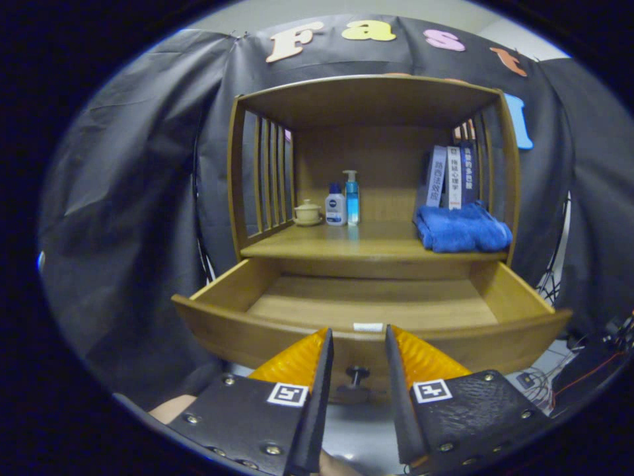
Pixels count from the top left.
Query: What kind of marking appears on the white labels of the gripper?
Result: Each label bears a black-and-white pattern resembling a square coded marker.
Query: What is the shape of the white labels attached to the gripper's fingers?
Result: Roughly square
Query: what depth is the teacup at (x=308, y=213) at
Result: 0.656 m
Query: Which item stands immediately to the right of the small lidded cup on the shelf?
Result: A white bottle with a dark blue cap stands immediately to the right of the lidded cup.
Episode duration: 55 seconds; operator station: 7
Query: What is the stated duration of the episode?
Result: The stated duration of the episode is 55 seconds.
